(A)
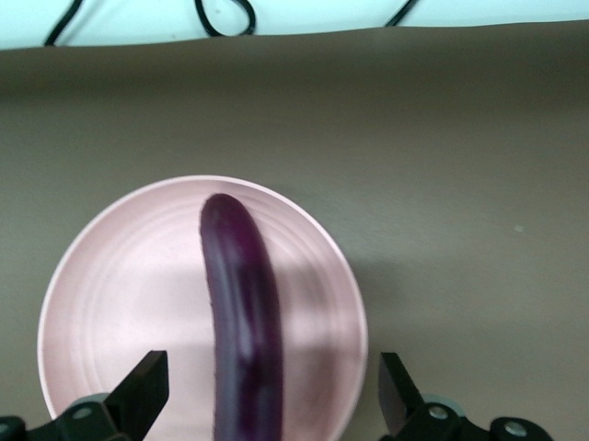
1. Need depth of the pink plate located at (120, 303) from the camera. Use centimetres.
23.7cm
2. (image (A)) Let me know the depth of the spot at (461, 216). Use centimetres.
23.9cm
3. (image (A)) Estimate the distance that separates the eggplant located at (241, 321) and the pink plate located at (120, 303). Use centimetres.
10.7cm
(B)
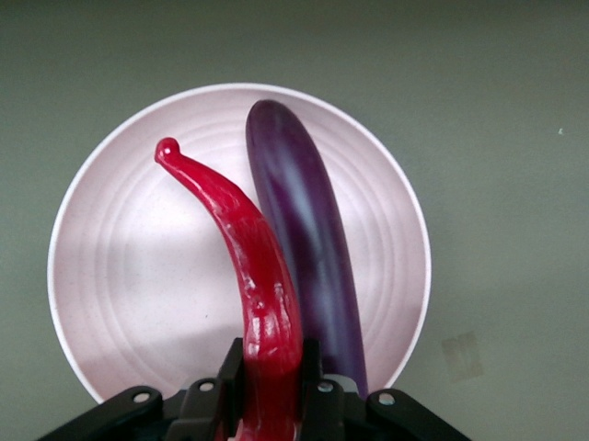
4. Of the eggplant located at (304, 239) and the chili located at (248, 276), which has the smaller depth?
the chili
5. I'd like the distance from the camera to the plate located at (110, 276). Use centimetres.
19.7cm
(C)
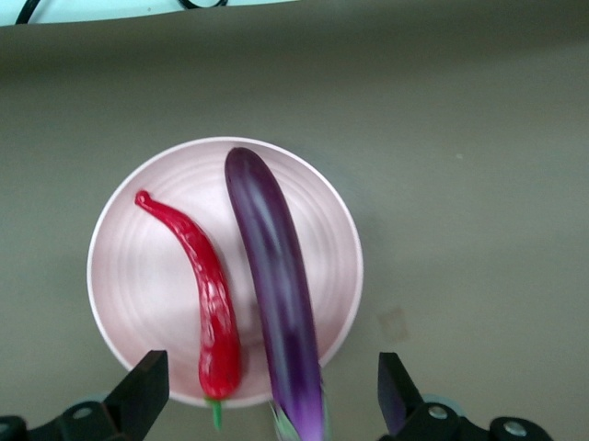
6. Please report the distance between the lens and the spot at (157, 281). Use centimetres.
27.6cm
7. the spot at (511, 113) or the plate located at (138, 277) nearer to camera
the plate located at (138, 277)
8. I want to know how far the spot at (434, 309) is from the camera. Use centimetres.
30.9cm
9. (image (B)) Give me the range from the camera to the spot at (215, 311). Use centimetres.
20.6cm
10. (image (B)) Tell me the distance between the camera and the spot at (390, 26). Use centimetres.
22.0cm
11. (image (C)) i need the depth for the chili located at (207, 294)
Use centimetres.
26.9cm
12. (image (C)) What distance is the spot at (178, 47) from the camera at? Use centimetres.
28.1cm
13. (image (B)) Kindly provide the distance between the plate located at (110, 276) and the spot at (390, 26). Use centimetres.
22.3cm
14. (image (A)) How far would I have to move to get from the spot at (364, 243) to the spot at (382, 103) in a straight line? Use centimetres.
9.9cm
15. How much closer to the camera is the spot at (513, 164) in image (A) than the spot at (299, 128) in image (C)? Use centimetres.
5.2cm
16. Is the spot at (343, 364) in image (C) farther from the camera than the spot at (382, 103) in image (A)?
yes
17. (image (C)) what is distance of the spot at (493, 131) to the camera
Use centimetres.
31.5cm
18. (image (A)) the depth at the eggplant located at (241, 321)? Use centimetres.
18.0cm
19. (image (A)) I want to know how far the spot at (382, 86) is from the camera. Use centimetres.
25.0cm
